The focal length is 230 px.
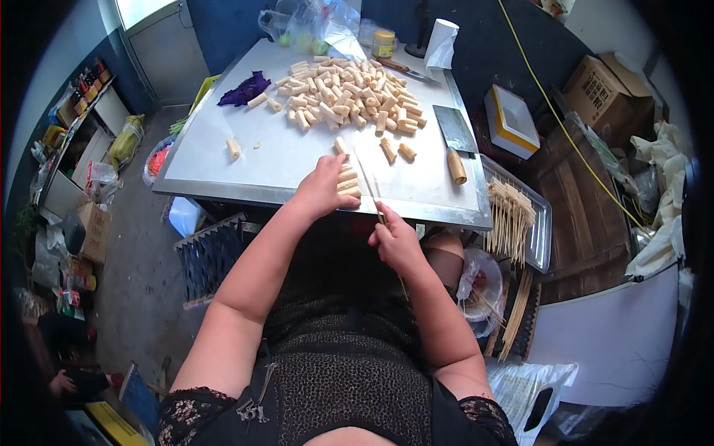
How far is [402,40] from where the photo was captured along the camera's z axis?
0.721 metres

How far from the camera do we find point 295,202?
0.356 metres

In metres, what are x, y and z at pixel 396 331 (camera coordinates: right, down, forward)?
(0.093, 0.248, 0.441)

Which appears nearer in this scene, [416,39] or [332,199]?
[332,199]

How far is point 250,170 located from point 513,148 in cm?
103.7

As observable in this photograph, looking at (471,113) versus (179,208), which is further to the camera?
(471,113)

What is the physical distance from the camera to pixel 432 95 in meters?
0.615

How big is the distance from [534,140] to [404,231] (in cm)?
92.2

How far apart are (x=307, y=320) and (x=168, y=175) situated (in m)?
0.513

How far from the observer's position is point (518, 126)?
3.022 ft

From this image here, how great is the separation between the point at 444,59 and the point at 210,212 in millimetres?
975

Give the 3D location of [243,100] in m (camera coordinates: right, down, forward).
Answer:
(-0.312, -0.326, 0.535)

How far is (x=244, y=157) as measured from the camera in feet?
1.594

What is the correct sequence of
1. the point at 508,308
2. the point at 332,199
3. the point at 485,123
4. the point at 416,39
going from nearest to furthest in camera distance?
the point at 332,199 → the point at 508,308 → the point at 416,39 → the point at 485,123

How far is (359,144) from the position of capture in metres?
0.516

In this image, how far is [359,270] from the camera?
1044mm

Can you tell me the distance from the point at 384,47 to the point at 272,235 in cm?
71.9

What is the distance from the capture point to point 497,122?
0.817 m

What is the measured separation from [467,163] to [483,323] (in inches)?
21.07

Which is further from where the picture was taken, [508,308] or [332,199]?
[508,308]

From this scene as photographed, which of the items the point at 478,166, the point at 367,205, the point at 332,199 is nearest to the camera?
the point at 332,199

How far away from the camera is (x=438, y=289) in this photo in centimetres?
32.5

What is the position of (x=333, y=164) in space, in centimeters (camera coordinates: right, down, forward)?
(-3.8, -9.6, 41.6)
